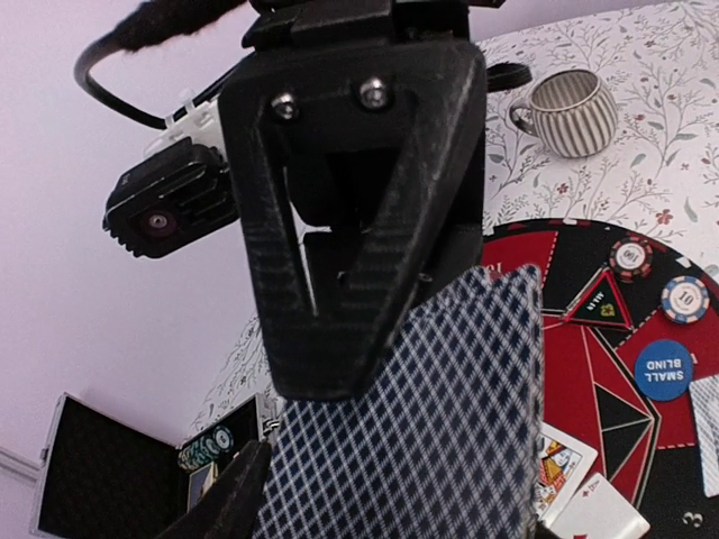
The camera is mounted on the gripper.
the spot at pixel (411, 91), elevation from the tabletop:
0.280 m
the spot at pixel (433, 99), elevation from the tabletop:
0.277 m
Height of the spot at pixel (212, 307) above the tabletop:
0.072 m
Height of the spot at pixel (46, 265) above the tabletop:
0.344 m
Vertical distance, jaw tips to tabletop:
0.229 m
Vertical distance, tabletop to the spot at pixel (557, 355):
0.000 m
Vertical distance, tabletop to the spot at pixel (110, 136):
0.374 m
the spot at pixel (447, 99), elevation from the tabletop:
0.276 m
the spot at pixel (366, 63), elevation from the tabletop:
0.288 m
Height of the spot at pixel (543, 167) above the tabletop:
0.000 m
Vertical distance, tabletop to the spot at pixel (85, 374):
0.208 m
